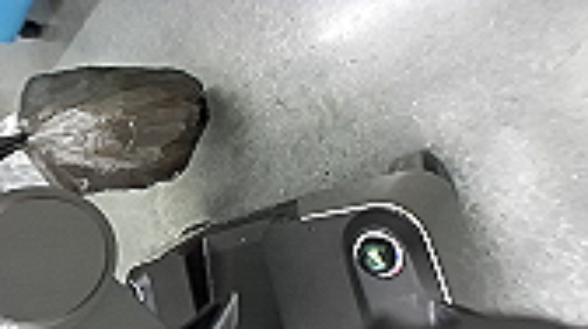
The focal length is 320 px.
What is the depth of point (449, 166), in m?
0.551
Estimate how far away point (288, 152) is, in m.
0.723
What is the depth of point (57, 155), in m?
0.598
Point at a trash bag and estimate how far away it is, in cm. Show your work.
Pixel: (113, 120)
Edge pixels: (112, 68), (112, 187)
Size in pixels = 187 - 68 = 119 px
Actual size ≈ 23.7 cm
Distance = focal length * actual size / size in pixels = 320 * 23.7 / 119 = 63.7 cm
